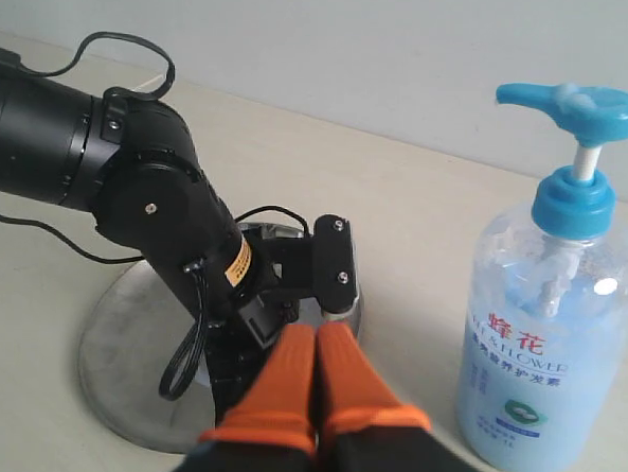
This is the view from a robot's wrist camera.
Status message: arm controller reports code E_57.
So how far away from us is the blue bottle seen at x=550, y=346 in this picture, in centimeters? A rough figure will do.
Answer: 27 cm.
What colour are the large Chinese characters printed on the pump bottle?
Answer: Red
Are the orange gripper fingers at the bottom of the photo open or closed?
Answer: Closed, or nearly so
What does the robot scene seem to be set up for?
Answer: Tabletop object manipulation
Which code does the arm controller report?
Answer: E_57
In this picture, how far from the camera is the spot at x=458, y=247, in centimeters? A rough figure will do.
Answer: 54 cm, roughly.
